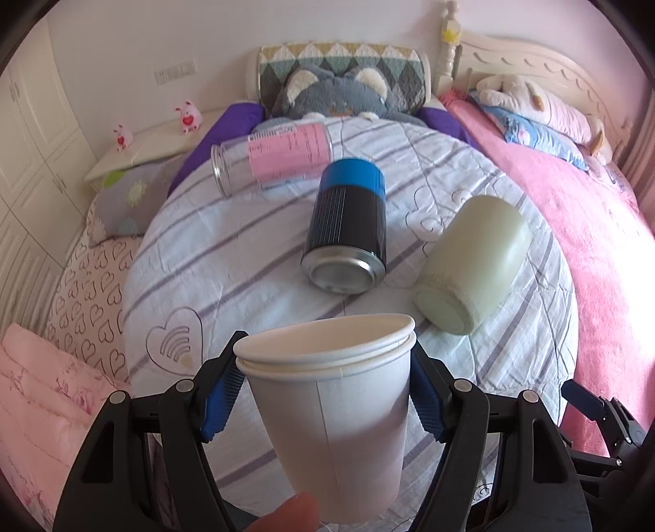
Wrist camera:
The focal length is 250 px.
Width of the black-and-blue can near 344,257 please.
About 59 mm.
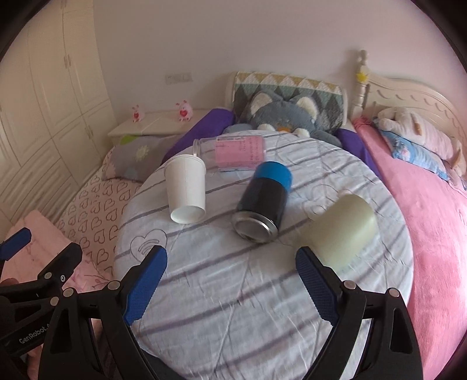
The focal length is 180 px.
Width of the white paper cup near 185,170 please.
About 59 mm.
